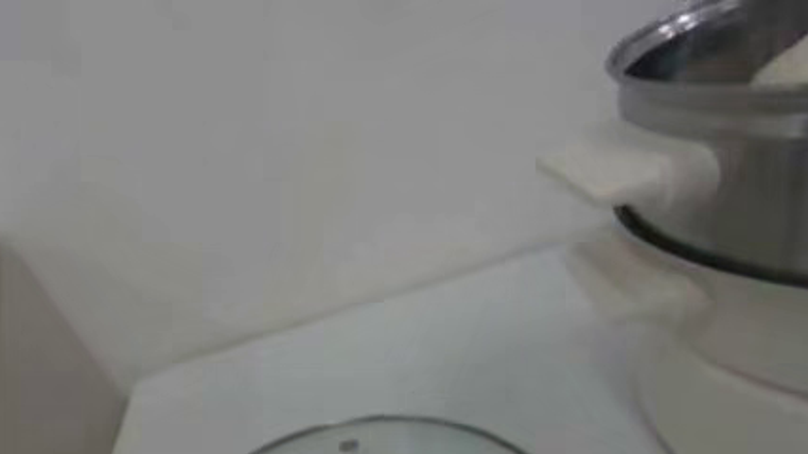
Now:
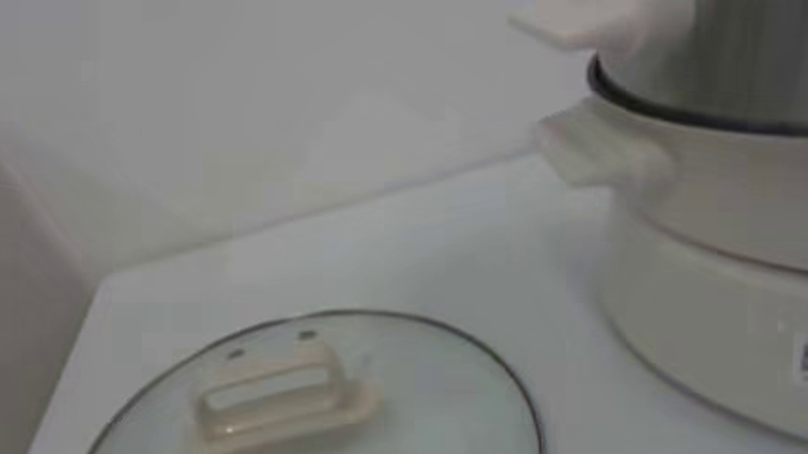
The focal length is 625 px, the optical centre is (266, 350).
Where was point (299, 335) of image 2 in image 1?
[341, 446]
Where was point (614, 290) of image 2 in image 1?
[653, 401]
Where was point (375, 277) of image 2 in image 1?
[410, 381]
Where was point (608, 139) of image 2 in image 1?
[641, 273]
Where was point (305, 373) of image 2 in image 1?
out of view
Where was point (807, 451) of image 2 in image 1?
out of view
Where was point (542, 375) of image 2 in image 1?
out of view
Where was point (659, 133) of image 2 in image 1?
[692, 273]
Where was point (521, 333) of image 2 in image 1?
[562, 442]
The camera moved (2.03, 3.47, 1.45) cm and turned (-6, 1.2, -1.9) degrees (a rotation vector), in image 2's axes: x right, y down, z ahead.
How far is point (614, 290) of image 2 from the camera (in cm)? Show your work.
Match in image 1: (653, 401)
Lens distortion: small
Corrected for the turn = (653, 401) rotated by (6, -1.2, 1.9) degrees = (633, 348)
Shift in y = 348 - 290 = 58 px
Pixels from centre = 348 - 350 = -2 px
Depth = (focal length * move down - pixels from centre * move ahead) / shift = (625 * 3.47 - (-2) * 1.45) / 58 = (2168.75 - (-2.9)) / 58 = 2171.65 / 58 = 37.4 cm
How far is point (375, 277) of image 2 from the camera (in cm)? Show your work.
Match in image 1: (410, 381)
Lens distortion: small
Corrected for the turn = (410, 381) rotated by (6, -1.2, 1.9) degrees = (396, 320)
Shift in y = 320 - 277 = 43 px
Pixels from centre = 320 - 350 = -30 px
Depth = (focal length * move down - pixels from centre * move ahead) / shift = (625 * 3.47 - (-30) * 1.45) / 43 = (2168.75 - (-43.5)) / 43 = 2212.25 / 43 = 51.4 cm
